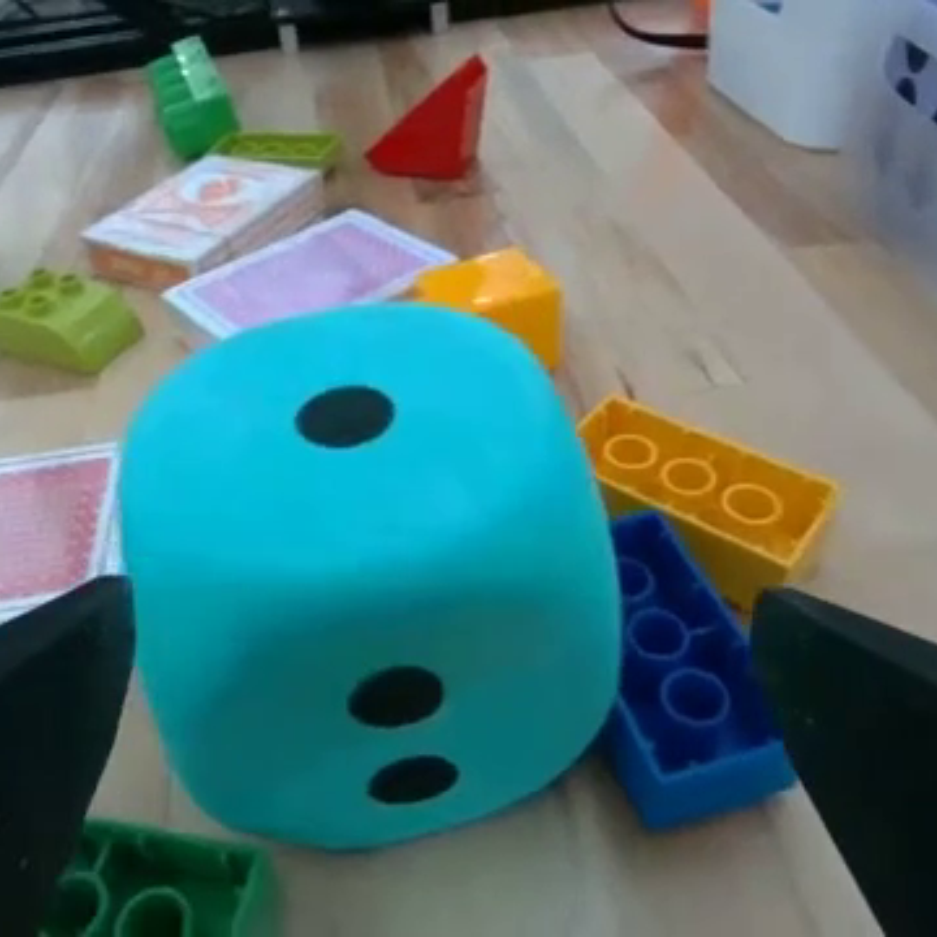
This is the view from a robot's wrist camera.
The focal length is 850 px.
Q1. The blue brick at (675, 683) is the target. How far do I shift sideways and vertically to align (inches)?
A1. 1.9 inches to the right and 1.6 inches down

Q2. Tool tip moves 2 inches along its heading. Still short of the yellow brick at (709, 490) afterwards?
A2. yes

Q3. Tell me which way, left or right, the TCP should go for the yellow brick at (709, 490).
A3. right

Q4. From fingertips to the die, what's the distance (inches)?
A4. 0.6 inches

Q5. Given the gripper's current pointing direction, how far ahead of the fingertips is the blue brick at (675, 683) (inches)?
A5. 1.8 inches

